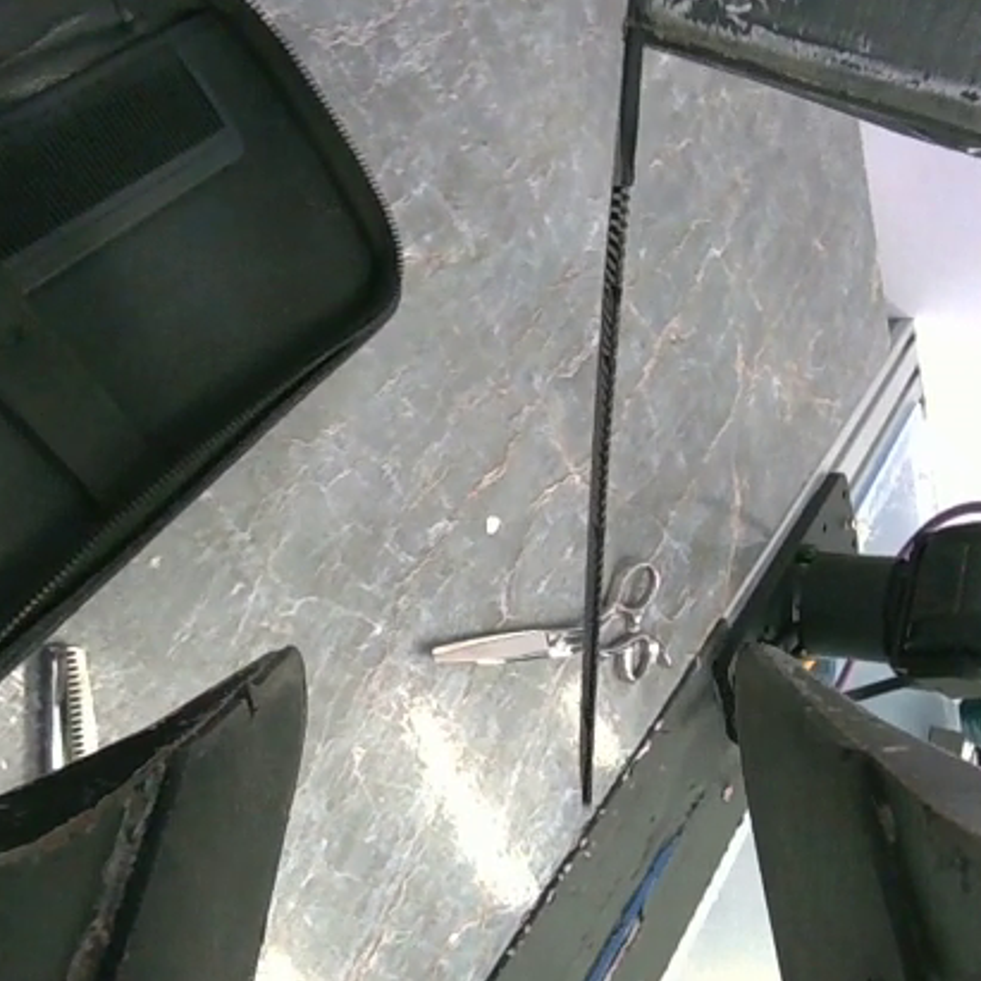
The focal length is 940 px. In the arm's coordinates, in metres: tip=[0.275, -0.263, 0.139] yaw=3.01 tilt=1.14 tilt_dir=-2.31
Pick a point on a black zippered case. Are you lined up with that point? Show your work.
Black zippered case: at (72, 230)
Where the gripper would land if it went straight down: (113, 614)
Error right in the picture: about -0.015 m
Error up in the picture: about 0.089 m
Picture right, in the arm's axes = (cos(yaw), sin(yaw)) = (cos(3.01), sin(3.01)) = (-0.991, 0.131)
Picture up, in the arm's axes = (-sin(yaw), cos(yaw)) = (-0.131, -0.991)
Move = error right * picture right + error up * picture up = -0.015 * (-0.991, 0.131) + 0.089 * (-0.131, -0.991) = (0.003, -0.090) m
New position = tip + move = (0.275, -0.263) + (0.003, -0.090) = (0.278, -0.353) m
Distance to move = sqrt(0.003^2 + (-0.090)^2) = 0.090 m
Lined up (within 0.02 m)? 0.090 >= 0.02, so no
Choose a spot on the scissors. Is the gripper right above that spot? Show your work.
Scissors: at (636, 648)
Where the gripper would land if it went straight down: (113, 614)
Error right in the picture: about 0.252 m
Error up in the picture: about -0.037 m
Picture right, in the arm's axes = (cos(yaw), sin(yaw)) = (cos(3.01), sin(3.01)) = (-0.991, 0.131)
Picture up, in the arm's axes = (-sin(yaw), cos(yaw)) = (-0.131, -0.991)
Move = error right * picture right + error up * picture up = 0.252 * (-0.991, 0.131) + (-0.037) * (-0.131, -0.991) = (-0.245, 0.070) m
New position = tip + move = (0.275, -0.263) + (-0.245, 0.070) = (0.030, -0.193) m
Distance to move = sqrt((-0.245)^2 + 0.070^2) = 0.255 m
Lined up (within 0.02 m)? 0.255 >= 0.02, so no
